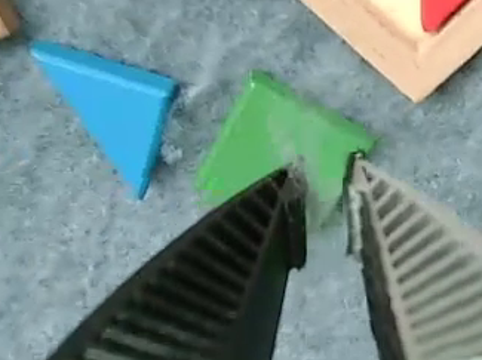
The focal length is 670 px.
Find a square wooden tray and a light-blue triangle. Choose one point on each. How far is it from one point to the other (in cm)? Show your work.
Square wooden tray: at (417, 60), depth ≈ 16.0 cm
Light-blue triangle: at (120, 101), depth ≈ 16.6 cm
Difference across the image ≈ 7.3 cm
Depth difference = 16.6 − 16.0 = 0.6 cm
Distance = √(difference across the image² + depth difference²) = √(7.3² + 0.6²) = 7.3 cm
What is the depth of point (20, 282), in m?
0.20
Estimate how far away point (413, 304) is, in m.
0.09
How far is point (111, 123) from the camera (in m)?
0.17
